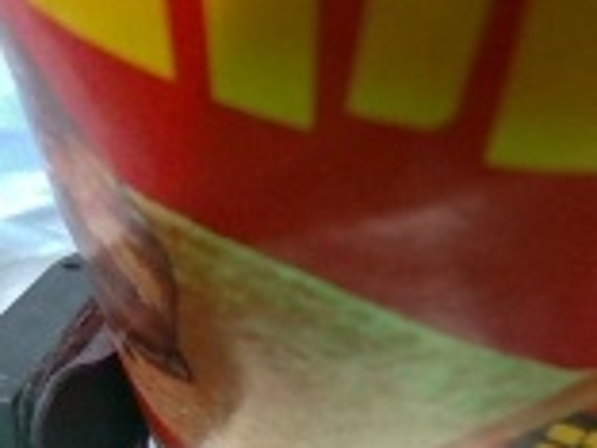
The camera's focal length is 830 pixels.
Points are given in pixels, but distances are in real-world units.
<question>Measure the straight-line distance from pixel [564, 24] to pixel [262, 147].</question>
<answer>Around 1.6 centimetres</answer>
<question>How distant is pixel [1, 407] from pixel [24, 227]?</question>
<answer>Around 32.2 centimetres</answer>
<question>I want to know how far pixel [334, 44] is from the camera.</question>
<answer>Around 3.7 centimetres</answer>
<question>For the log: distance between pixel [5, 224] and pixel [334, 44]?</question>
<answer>Around 36.3 centimetres</answer>
